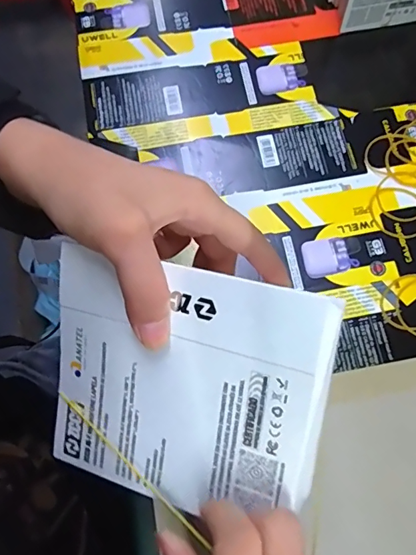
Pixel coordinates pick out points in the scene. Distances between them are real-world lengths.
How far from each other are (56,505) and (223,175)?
0.276m

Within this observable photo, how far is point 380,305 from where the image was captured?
0.349 meters

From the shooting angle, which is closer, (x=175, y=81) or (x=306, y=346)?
(x=306, y=346)

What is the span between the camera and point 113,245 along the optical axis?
17.5cm

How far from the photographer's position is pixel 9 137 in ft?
0.648

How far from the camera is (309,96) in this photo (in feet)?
1.323

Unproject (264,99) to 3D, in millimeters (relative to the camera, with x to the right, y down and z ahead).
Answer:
(52, -162, 404)

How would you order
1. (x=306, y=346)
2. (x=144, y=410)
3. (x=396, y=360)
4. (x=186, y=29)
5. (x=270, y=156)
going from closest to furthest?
(x=306, y=346), (x=144, y=410), (x=396, y=360), (x=270, y=156), (x=186, y=29)

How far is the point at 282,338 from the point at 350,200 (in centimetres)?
23.6

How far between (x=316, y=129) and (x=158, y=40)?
0.582 feet

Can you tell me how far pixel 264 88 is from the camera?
40.7 centimetres

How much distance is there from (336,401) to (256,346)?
17.9 cm

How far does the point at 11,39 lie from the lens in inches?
56.79

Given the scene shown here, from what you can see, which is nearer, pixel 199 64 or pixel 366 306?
pixel 366 306

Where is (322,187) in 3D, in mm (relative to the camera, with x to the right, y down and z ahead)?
(97, -77, 378)

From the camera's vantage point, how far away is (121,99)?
407 mm

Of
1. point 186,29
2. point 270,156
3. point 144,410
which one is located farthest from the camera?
point 186,29

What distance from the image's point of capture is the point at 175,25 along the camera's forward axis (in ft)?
1.409

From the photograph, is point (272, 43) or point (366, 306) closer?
point (366, 306)

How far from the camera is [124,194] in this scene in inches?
7.27

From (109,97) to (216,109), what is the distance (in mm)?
98

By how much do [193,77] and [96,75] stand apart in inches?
3.53

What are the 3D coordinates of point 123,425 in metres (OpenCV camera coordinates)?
(-0.039, 0.069, 0.214)
